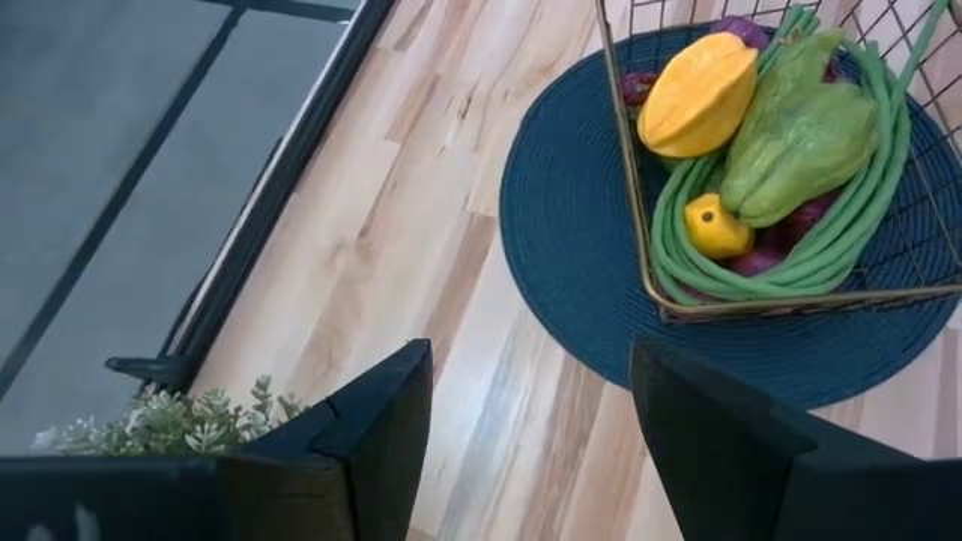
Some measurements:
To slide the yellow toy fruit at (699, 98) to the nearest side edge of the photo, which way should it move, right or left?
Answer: right
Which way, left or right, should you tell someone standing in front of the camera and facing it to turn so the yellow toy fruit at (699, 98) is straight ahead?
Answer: left
